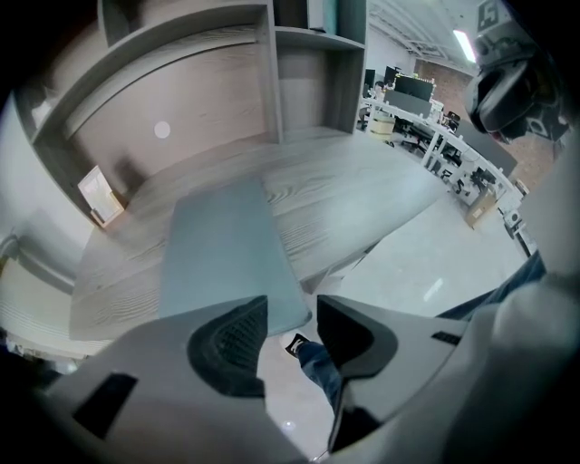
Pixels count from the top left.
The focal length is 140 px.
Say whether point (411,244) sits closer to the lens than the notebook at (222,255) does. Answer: Nope
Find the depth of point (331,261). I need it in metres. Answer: 0.143 metres
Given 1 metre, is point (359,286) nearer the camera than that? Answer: Yep
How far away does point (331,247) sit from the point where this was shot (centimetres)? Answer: 15.2 centimetres
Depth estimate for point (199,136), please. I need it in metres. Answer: 0.311 metres
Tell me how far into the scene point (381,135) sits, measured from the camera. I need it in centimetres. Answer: 200.3 centimetres
